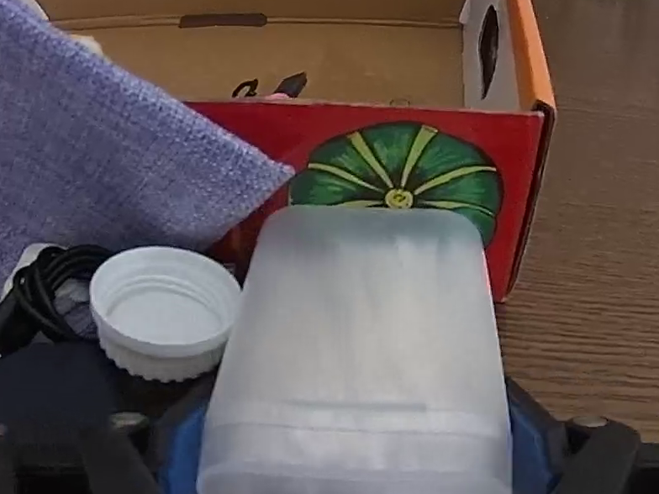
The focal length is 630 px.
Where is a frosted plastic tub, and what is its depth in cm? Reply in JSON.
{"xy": [355, 427], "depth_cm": 10.5}
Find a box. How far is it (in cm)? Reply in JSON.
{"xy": [407, 21], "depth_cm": 36.1}
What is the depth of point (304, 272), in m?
0.138
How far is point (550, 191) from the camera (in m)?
0.242
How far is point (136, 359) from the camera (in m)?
0.151
